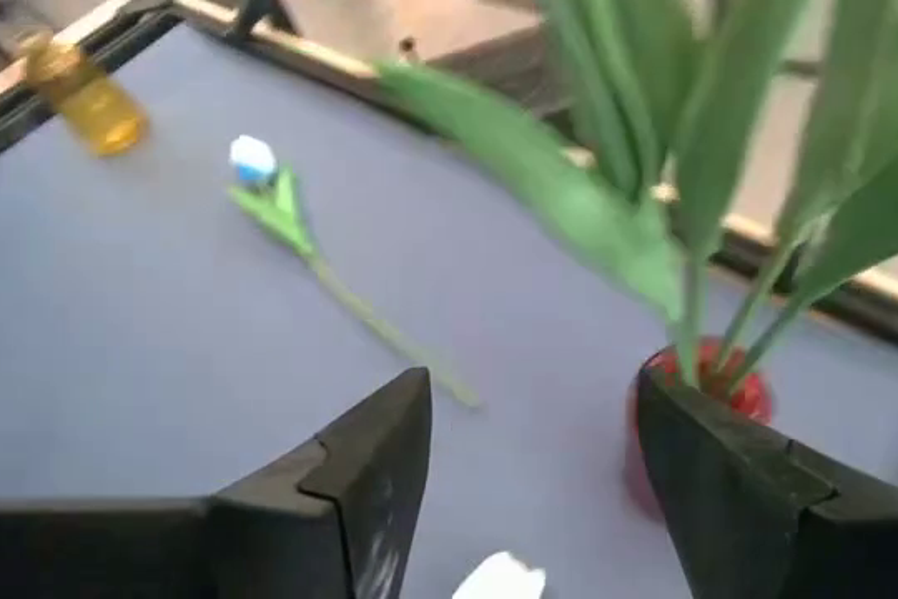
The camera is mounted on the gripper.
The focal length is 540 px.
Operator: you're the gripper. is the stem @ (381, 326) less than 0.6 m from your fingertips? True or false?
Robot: True.
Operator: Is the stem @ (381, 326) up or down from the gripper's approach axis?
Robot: Down.
